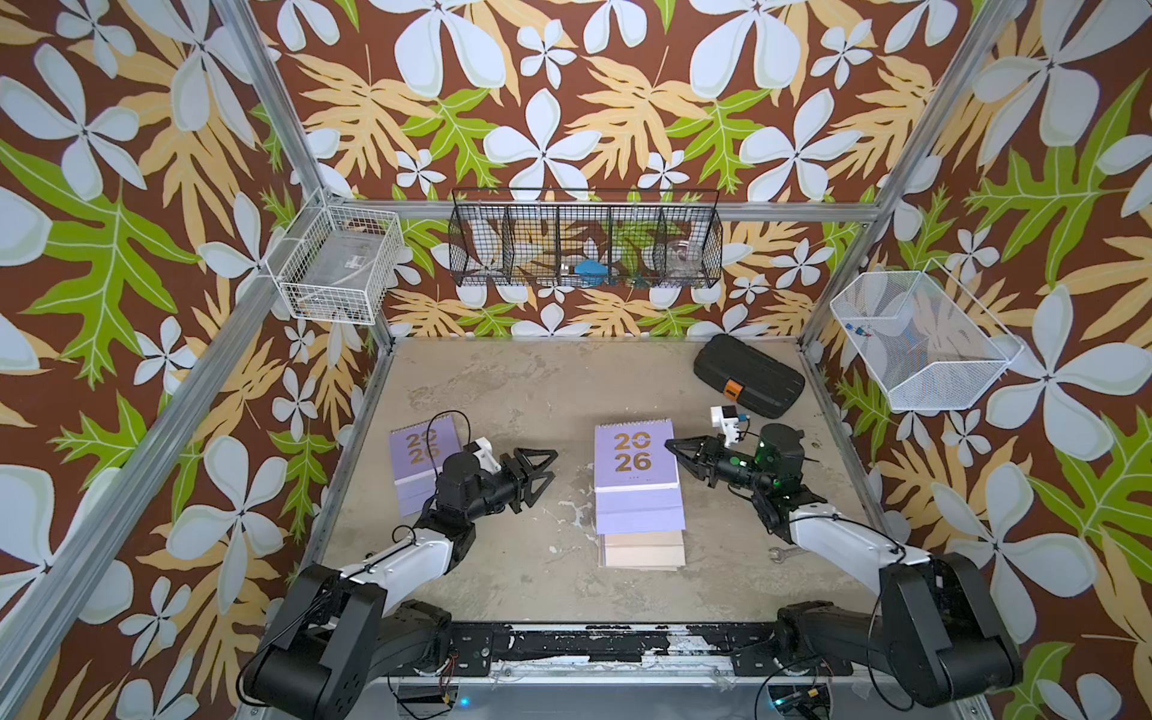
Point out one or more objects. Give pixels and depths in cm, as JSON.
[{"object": "black tool case orange latch", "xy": [764, 384], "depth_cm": 106.1}, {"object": "black base rail", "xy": [752, 649], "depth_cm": 75.6}, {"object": "black wire basket back", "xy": [509, 237], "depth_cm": 98.8}, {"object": "blue object in basket", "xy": [593, 273], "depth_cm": 95.6}]
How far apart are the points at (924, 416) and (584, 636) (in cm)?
76.3
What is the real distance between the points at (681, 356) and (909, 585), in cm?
80.4
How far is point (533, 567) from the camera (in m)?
0.85
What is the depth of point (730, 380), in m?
1.07
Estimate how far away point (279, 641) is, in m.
0.42
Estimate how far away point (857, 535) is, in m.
0.54
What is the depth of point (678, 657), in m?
0.76
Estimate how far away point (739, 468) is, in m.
0.74
